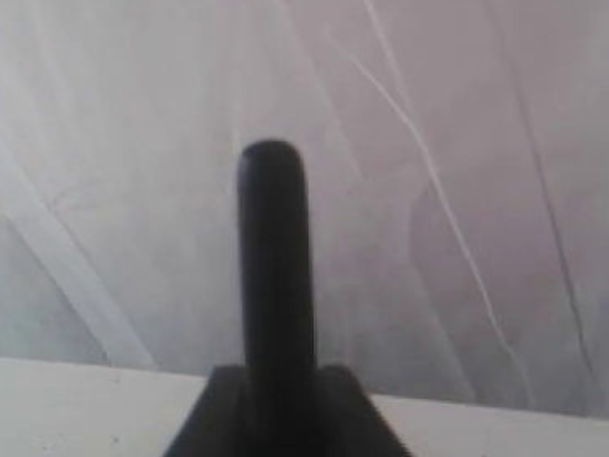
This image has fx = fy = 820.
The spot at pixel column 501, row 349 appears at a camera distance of 50.3 cm.
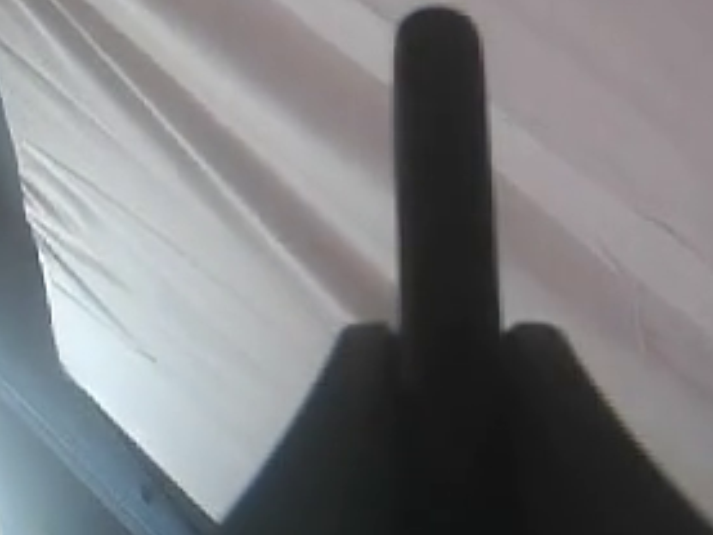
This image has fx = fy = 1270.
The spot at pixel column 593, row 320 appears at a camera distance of 79.9 cm.
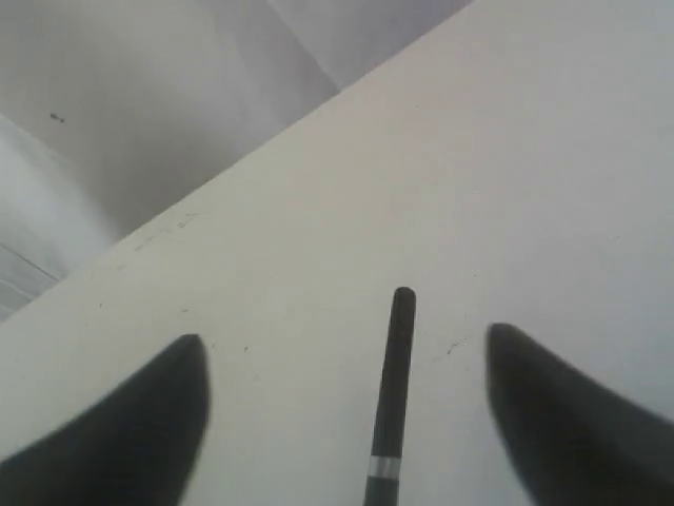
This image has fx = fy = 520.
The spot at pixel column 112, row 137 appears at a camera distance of 49.4 cm.
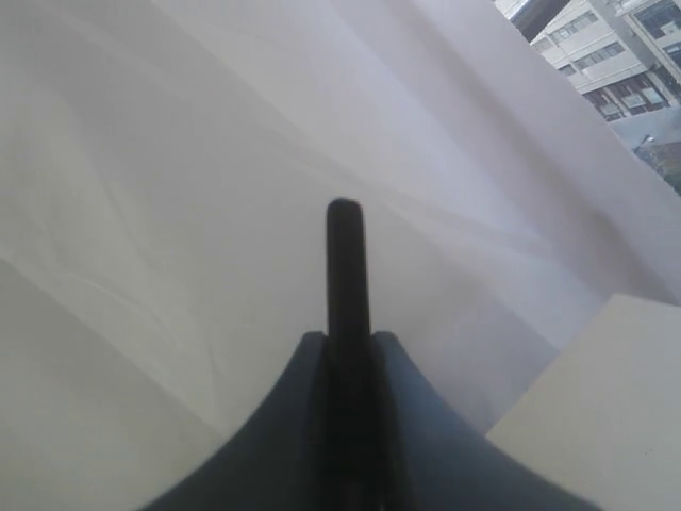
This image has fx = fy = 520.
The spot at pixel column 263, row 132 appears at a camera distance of 43.0 cm.
